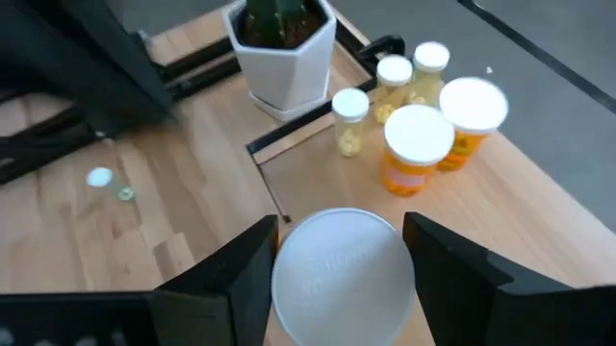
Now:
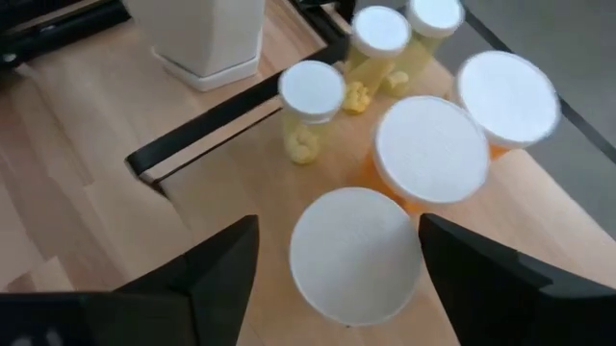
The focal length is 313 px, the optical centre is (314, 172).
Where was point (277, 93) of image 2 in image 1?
[331, 110]
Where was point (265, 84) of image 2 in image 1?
[324, 106]
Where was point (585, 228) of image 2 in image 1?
[570, 209]
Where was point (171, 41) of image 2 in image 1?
[265, 86]
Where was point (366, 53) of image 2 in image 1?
[387, 84]
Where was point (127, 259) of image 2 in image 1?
[225, 237]
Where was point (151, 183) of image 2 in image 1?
[257, 164]
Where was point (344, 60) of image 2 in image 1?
[376, 88]
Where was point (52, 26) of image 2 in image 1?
[189, 82]
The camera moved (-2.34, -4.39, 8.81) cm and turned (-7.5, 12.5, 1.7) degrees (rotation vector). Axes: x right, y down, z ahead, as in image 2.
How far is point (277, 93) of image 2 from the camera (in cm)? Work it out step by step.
Match in image 1: (331, 110)
Lens distortion: small
Corrected for the turn = (331, 110) rotated by (7.5, -12.5, -1.7) degrees = (259, 65)
Shift in y = 65 - 93 = -28 px
Pixels from centre = 65 - 172 = -107 px
Depth = (focal length · move down - pixels from centre · move ahead) / shift = (313 · (-4.39) - (-107) · 8.81) / (-28) = (-1374.07 - (-942.67)) / (-28) = -431.4 / (-28) = 15.4 cm
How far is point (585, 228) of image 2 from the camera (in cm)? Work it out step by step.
Match in image 1: (570, 209)
Lens distortion: small
Corrected for the turn = (570, 209) rotated by (7.5, -12.5, -1.7) degrees = (471, 160)
Shift in x = 471 - 585 = -114 px
Pixels from centre = 471 - 314 = 157 px
Depth = (focal length · move right - pixels from centre · move ahead) / shift = (313 · (-2.34) - 157 · 8.81) / (-114) = (-732.42 - 1383.17) / (-114) = -2115.59 / (-114) = 18.6 cm
